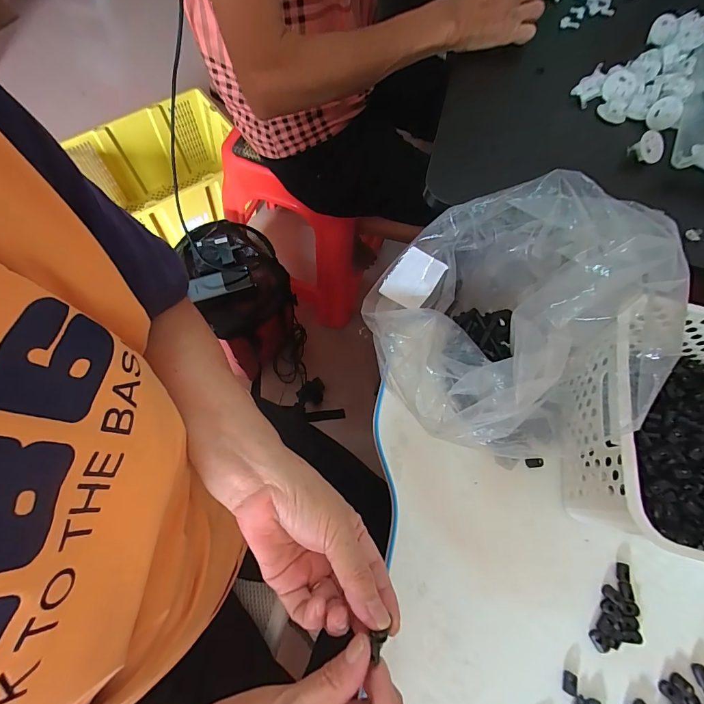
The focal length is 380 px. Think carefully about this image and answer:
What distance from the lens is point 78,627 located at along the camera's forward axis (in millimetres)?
200

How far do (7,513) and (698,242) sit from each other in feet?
2.00

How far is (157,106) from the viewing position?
3.597 ft

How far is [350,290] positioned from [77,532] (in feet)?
3.14

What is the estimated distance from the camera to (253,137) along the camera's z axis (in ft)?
2.16

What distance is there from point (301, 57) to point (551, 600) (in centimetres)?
57.3

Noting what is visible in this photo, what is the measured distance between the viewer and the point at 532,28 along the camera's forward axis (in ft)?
1.66

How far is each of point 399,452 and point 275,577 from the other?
0.18m

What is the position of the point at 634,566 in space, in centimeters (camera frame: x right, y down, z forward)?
(26.4, 20.0, 38.2)

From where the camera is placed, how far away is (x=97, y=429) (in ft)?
0.65

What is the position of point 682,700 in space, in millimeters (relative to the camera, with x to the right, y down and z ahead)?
(277, 293, 349)

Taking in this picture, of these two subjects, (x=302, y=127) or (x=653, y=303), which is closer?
(x=653, y=303)

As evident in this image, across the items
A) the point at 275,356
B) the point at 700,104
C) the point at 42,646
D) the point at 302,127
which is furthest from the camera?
the point at 275,356

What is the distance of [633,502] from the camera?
0.979 ft

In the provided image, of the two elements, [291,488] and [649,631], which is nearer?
[291,488]

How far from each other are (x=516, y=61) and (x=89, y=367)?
62.4 centimetres

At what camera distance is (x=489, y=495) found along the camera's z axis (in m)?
0.39

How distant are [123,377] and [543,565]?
394 millimetres

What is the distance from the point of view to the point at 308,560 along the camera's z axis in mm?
269

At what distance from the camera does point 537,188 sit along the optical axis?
1.081 feet

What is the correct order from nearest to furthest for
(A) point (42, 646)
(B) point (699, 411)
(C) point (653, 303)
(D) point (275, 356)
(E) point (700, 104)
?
1. (A) point (42, 646)
2. (C) point (653, 303)
3. (B) point (699, 411)
4. (E) point (700, 104)
5. (D) point (275, 356)

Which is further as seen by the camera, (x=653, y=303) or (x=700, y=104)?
(x=700, y=104)

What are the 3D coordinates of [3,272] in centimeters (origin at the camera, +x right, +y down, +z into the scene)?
(-14.5, -3.3, 14.8)
